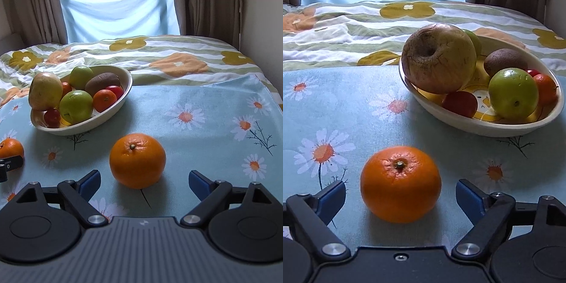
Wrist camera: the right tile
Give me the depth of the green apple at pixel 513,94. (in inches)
7.9
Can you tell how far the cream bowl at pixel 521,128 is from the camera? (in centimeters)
18.4
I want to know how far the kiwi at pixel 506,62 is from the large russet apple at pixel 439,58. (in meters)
0.116
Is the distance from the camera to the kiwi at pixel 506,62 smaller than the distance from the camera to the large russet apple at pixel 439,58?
No
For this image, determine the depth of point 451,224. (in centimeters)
16.4
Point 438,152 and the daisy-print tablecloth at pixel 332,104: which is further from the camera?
daisy-print tablecloth at pixel 332,104
